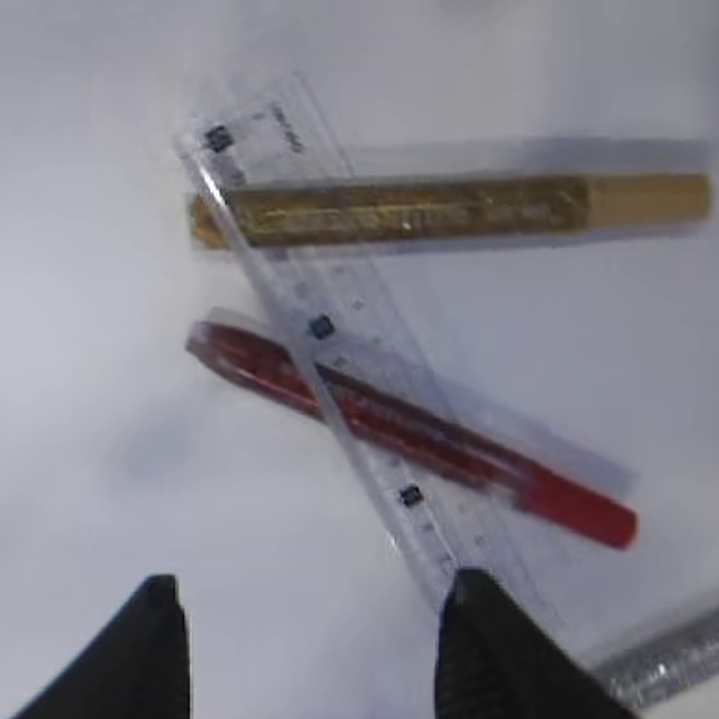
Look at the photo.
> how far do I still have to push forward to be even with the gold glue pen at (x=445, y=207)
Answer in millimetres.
126
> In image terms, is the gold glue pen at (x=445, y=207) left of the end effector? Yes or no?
no
